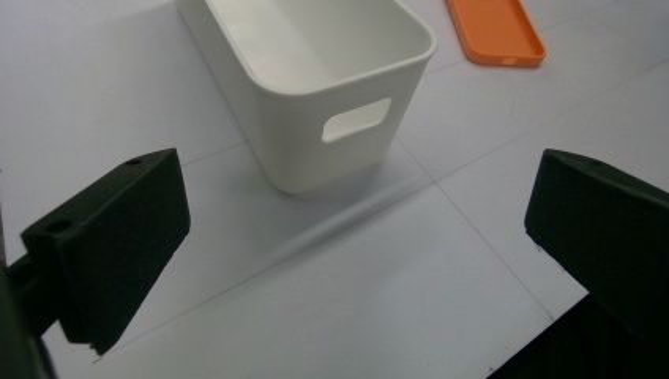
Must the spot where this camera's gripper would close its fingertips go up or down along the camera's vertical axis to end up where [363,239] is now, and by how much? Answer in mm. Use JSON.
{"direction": "down", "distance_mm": 35}

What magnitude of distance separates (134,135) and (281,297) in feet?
0.51

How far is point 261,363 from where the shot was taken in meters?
0.17

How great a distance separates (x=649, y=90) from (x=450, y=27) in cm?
19.1

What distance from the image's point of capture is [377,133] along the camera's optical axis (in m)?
0.20

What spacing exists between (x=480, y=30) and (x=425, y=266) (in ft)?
0.86

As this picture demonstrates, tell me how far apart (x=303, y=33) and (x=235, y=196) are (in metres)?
0.17

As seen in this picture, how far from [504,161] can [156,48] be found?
298 mm

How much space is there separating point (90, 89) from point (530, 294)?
33.8 centimetres

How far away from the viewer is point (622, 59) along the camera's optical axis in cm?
33.8

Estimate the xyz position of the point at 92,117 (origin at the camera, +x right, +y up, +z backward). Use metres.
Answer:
(-0.175, 0.052, -0.245)

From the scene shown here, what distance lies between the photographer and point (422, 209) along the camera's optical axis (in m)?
0.23

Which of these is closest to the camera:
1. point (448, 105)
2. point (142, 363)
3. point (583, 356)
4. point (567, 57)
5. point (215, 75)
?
point (142, 363)

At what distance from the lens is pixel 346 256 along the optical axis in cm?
20.5

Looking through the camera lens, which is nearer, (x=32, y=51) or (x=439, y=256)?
(x=439, y=256)

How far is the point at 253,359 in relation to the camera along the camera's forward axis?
171 mm

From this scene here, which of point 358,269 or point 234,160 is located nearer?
point 358,269

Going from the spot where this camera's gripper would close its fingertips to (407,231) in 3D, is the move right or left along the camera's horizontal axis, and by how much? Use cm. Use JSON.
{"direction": "right", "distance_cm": 4.2}

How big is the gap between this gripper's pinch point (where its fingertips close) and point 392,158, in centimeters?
14.6

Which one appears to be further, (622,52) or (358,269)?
(622,52)

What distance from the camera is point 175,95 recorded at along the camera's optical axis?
0.26 metres

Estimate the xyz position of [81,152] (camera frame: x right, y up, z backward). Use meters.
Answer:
(-0.170, 0.025, -0.228)

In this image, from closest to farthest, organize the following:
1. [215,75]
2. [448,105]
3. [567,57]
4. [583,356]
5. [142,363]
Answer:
[142,363]
[583,356]
[215,75]
[448,105]
[567,57]

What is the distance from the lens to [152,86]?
26.6 centimetres

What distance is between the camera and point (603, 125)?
0.938 ft

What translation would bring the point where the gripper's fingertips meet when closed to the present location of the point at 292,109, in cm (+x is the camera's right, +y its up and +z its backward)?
(-2.3, 3.0, -4.2)

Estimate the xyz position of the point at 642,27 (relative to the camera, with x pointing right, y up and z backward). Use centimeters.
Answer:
(33.6, 17.7, -37.2)
